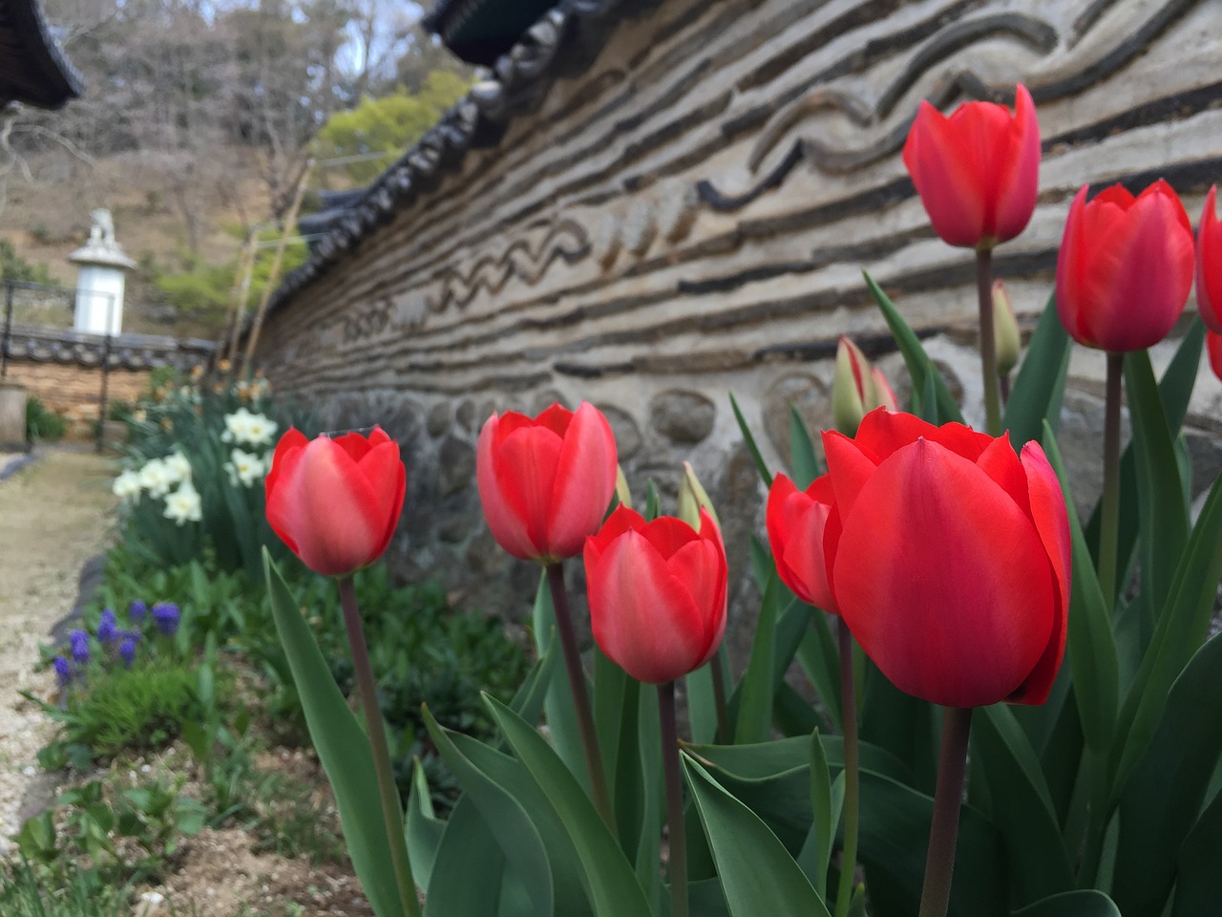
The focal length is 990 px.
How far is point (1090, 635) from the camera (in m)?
0.336
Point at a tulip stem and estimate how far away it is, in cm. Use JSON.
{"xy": [579, 695], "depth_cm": 33.3}
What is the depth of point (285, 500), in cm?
33.8
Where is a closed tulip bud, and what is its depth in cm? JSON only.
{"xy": [948, 558], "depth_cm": 23.2}
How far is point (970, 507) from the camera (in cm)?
23.0
